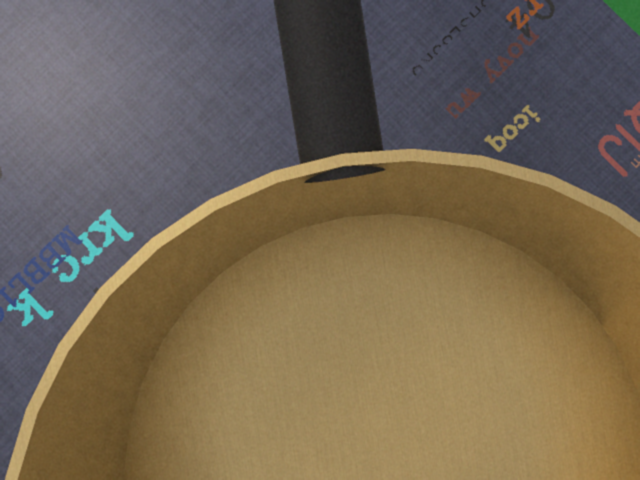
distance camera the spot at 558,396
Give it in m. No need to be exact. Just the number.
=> 0.34
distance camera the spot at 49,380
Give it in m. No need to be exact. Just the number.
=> 0.24
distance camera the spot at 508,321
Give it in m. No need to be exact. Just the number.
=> 0.35
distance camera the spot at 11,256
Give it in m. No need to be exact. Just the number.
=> 0.36
